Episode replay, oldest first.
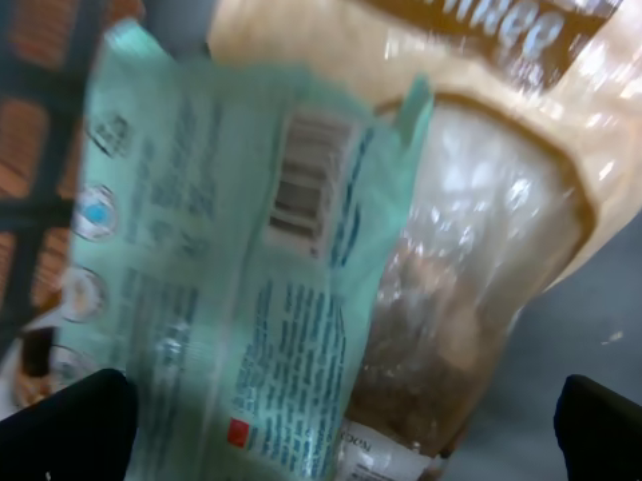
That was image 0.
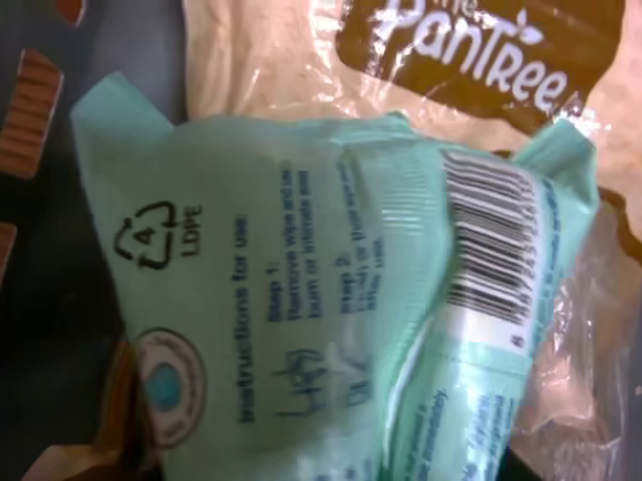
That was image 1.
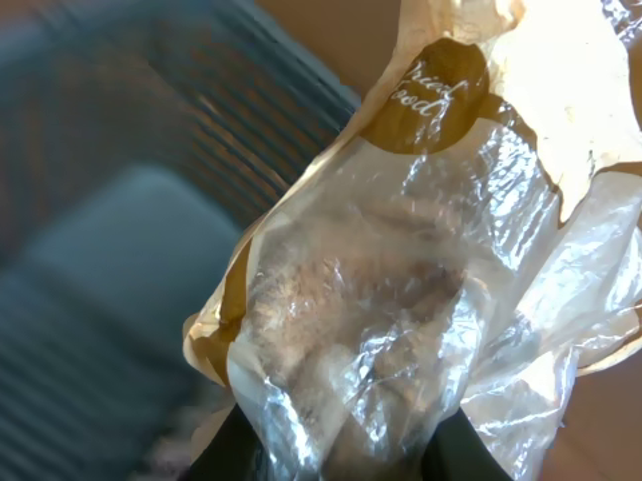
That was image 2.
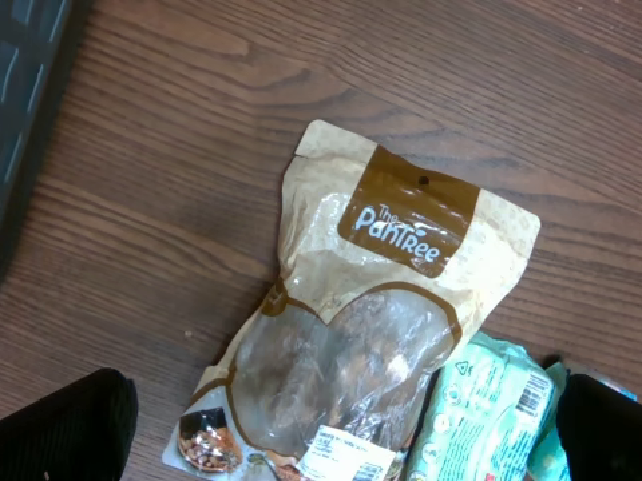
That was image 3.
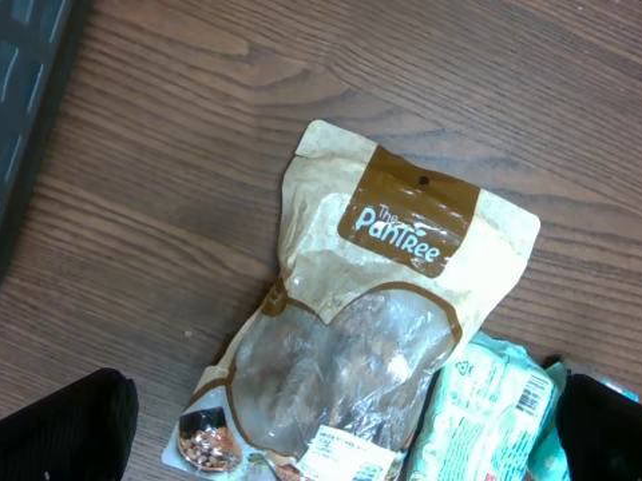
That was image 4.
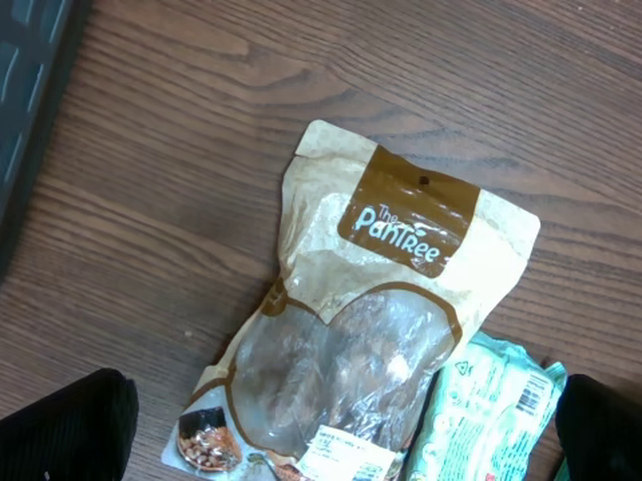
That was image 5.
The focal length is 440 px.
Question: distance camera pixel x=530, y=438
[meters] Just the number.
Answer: 0.262

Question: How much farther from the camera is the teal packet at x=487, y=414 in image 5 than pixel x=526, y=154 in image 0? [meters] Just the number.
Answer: 0.148

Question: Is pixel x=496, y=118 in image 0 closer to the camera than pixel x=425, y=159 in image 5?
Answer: Yes.

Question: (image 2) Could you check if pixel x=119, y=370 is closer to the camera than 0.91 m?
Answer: Yes.

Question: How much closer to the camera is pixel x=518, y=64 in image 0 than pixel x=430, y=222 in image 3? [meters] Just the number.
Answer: 0.136

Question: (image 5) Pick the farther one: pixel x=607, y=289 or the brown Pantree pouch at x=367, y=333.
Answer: pixel x=607, y=289

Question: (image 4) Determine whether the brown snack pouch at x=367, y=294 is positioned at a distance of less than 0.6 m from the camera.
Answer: Yes.

